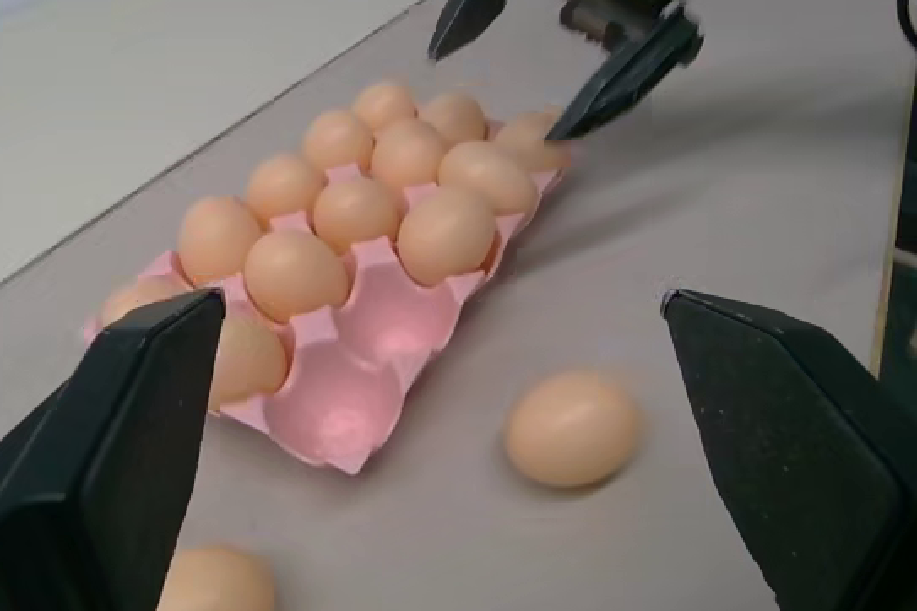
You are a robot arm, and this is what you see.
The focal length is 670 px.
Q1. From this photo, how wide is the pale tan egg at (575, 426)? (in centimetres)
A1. Approx. 4.4 centimeters.

